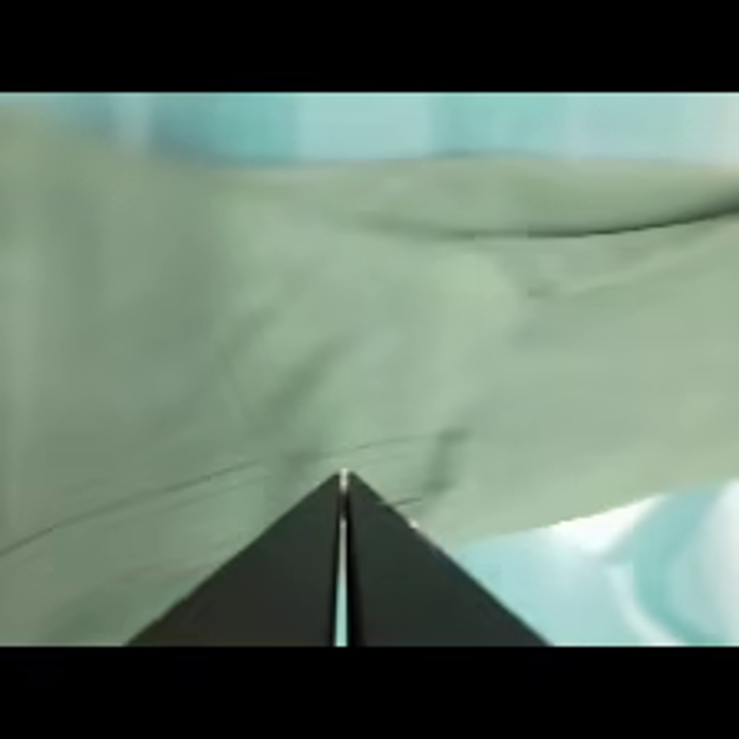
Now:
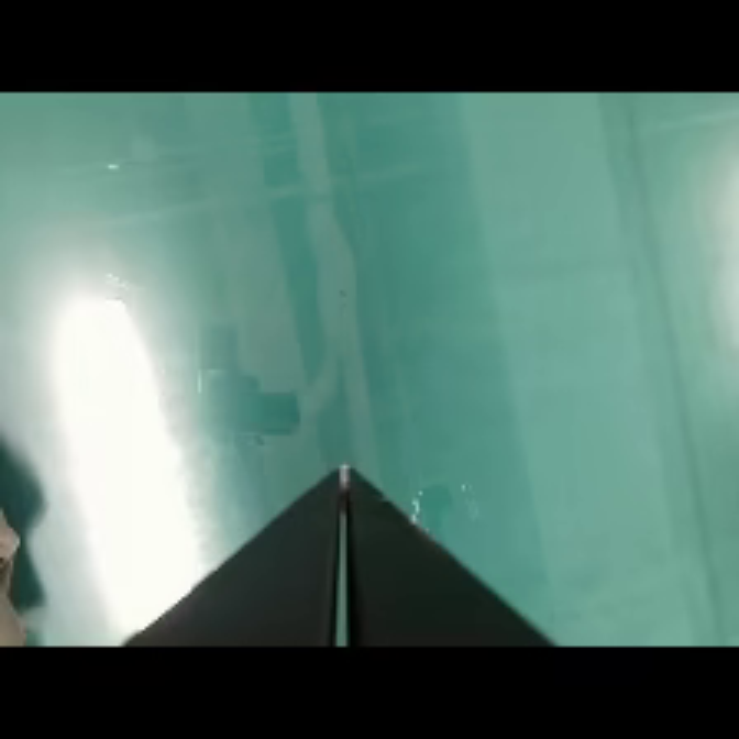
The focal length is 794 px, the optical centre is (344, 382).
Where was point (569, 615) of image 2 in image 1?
out of view
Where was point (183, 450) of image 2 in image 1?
out of view
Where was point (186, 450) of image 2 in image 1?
out of view
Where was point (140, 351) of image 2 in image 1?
out of view
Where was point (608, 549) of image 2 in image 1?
out of view
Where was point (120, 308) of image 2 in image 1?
out of view
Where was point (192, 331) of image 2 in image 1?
out of view
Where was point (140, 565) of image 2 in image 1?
out of view
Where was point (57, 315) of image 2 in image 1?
out of view
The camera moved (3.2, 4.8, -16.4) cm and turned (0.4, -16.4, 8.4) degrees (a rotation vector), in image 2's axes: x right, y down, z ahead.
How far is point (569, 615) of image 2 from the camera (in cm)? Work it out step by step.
Same point in image 1: out of view, so can't triangulate
Estimated depth ~ 48.3 cm
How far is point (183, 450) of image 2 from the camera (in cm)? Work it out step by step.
Same point in image 1: out of view, so can't triangulate
Estimated depth ~ 44.9 cm
